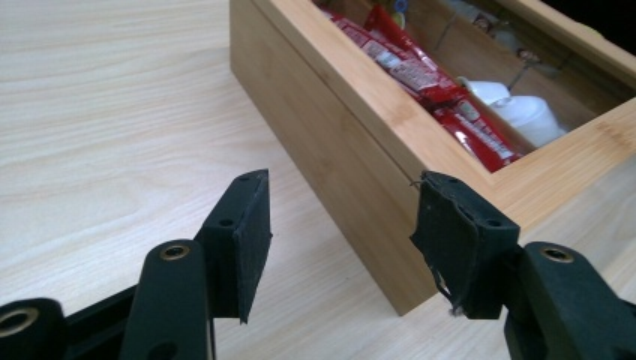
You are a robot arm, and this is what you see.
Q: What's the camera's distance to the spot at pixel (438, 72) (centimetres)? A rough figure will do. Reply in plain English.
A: Looking through the camera, the spot at pixel (438, 72) is about 18 centimetres away.
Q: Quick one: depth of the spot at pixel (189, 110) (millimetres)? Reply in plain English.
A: Seen from the camera, the spot at pixel (189, 110) lies at a depth of 238 millimetres.
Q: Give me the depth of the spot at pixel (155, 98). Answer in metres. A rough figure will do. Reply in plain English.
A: In camera coordinates, the spot at pixel (155, 98) has a depth of 0.24 metres.
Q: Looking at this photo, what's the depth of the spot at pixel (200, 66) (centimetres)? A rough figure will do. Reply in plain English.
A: The spot at pixel (200, 66) has a depth from the camera of 27 centimetres.
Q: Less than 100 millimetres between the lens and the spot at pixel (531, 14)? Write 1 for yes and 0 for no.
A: 0
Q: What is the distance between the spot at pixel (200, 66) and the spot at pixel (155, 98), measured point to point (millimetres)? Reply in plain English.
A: The 3D distance between the spot at pixel (200, 66) and the spot at pixel (155, 98) comes to 51 millimetres.
